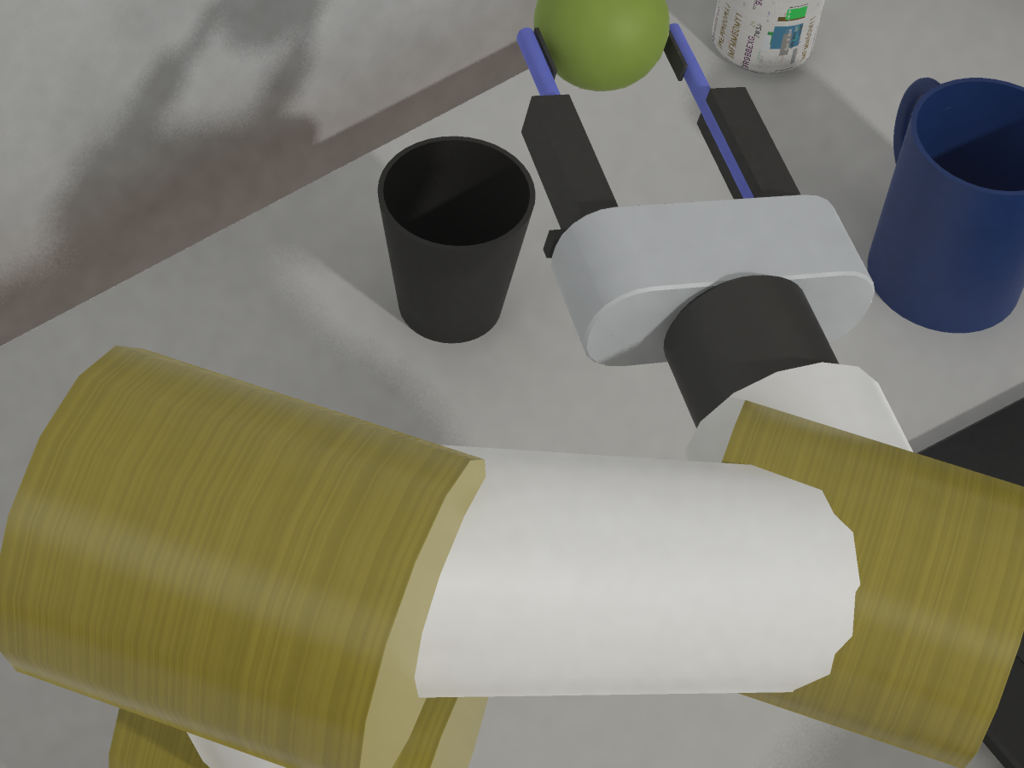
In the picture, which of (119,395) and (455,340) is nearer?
(119,395)

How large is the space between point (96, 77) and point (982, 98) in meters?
0.49

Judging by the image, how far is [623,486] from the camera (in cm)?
61.0

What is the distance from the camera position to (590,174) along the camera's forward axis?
2.585ft

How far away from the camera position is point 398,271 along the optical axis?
3.383 feet

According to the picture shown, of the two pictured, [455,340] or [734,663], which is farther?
[455,340]

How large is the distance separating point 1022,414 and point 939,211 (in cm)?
12.1

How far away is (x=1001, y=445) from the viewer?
103.0 cm

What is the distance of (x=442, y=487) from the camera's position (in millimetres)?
533

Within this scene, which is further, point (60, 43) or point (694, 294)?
point (60, 43)

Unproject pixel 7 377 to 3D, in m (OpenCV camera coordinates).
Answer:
(-0.273, -0.003, 1.031)

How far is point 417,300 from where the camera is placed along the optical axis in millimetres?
1038

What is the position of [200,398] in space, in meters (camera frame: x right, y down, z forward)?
(-0.090, 0.004, 0.549)

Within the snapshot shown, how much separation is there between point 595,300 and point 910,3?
2.045 feet

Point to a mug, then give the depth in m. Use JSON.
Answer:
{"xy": [949, 222], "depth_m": 1.031}

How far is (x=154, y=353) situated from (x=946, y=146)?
640 millimetres

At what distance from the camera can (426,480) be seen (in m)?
0.53

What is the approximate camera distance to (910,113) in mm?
1114
